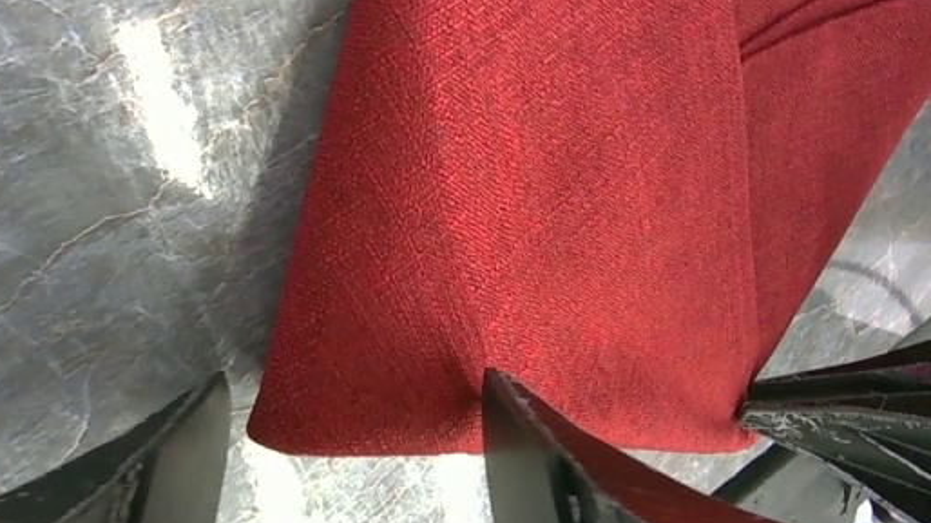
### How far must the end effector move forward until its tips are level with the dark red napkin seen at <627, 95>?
76 mm

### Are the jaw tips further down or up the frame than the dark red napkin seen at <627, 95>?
down

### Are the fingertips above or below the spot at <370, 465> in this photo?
above

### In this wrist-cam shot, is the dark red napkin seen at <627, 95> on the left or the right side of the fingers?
right

